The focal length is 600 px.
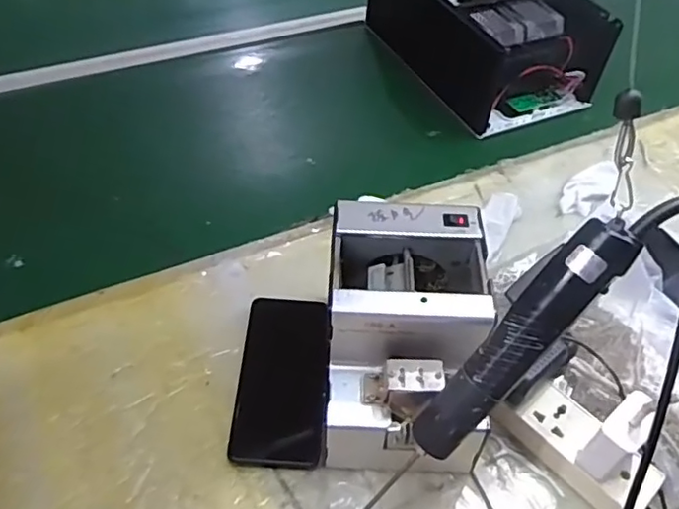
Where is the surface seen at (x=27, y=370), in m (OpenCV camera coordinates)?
(-0.276, 0.102, 0.537)

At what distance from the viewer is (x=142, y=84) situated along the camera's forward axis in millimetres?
1023

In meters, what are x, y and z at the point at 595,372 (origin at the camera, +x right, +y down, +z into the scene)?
(0.234, 0.108, 0.549)

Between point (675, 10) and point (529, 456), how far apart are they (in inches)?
57.71

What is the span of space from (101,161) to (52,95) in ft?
0.54

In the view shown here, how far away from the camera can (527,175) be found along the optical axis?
2.478 feet

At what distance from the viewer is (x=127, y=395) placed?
53.4 cm

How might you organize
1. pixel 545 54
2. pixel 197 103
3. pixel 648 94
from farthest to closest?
1. pixel 648 94
2. pixel 197 103
3. pixel 545 54

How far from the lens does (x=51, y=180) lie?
3.445ft

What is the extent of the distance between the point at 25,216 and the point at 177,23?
63.3cm

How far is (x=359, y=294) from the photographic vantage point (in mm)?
453

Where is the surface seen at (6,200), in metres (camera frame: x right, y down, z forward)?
(-0.549, -0.089, 1.004)

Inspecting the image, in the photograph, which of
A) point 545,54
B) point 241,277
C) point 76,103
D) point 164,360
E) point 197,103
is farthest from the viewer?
point 197,103

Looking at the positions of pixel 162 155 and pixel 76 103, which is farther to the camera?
pixel 162 155

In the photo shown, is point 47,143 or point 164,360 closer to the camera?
point 164,360

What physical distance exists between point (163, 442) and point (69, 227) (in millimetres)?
721

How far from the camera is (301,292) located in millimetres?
628

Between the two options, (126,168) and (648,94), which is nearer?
(126,168)

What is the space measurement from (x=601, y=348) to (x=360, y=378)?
0.27 metres

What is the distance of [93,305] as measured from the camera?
60.0cm

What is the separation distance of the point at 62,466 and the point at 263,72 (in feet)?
2.54

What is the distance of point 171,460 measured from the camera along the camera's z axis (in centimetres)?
49.8

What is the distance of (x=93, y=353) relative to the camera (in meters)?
0.56
